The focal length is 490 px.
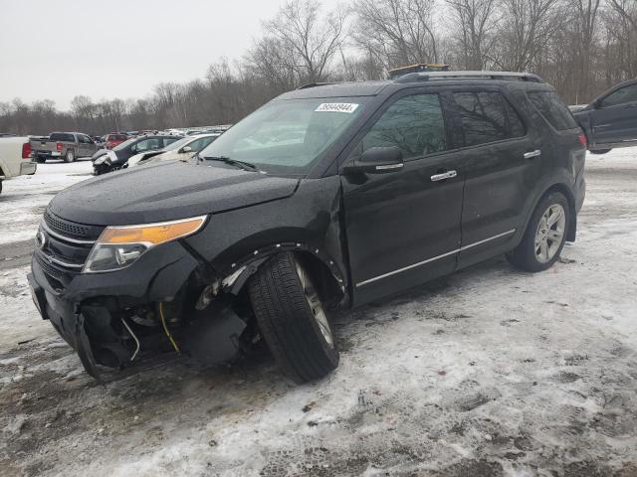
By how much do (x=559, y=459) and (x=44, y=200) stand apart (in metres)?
11.9

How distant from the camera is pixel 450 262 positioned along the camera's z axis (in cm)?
369

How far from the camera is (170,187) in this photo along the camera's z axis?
274 cm

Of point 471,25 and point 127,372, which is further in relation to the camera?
point 471,25

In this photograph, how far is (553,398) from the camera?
8.48ft

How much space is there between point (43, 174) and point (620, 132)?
19.5 metres

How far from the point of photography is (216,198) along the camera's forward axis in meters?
2.55

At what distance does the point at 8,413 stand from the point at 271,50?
173ft

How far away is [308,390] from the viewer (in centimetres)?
277

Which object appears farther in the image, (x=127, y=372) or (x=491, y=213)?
(x=491, y=213)

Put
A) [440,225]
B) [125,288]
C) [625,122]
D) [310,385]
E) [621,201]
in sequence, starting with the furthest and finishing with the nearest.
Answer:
[625,122] → [621,201] → [440,225] → [310,385] → [125,288]

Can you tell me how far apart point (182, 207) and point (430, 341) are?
1.83m

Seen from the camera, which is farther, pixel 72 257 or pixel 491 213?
pixel 491 213

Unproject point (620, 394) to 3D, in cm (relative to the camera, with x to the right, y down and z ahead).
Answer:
(161, 83, 261)

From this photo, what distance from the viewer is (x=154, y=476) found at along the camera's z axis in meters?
2.15

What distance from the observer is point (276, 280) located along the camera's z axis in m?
2.56

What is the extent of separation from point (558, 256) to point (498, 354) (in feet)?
6.90

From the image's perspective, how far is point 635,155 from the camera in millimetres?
12898

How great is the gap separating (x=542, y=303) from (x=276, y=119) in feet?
8.27

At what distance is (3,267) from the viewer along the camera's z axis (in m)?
5.64

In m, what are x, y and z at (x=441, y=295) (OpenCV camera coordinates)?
(1.02, 0.47, 4.06)

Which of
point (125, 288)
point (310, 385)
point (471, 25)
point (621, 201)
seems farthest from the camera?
point (471, 25)

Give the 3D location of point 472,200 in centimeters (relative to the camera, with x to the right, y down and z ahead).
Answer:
(116, -29, 369)
